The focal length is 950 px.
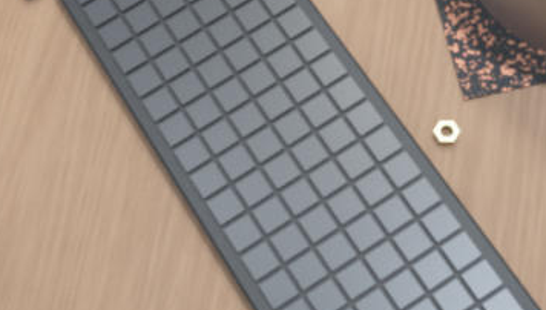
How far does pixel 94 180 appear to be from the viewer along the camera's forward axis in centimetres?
57.7

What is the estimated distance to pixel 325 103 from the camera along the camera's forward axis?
558 mm

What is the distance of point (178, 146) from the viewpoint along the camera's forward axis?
0.563 m

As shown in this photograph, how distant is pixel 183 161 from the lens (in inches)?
21.88

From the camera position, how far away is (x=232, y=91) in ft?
1.861

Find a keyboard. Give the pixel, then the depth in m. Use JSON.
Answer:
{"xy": [309, 187], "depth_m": 0.542}

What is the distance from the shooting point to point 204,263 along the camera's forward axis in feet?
1.811

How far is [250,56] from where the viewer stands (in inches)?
22.58
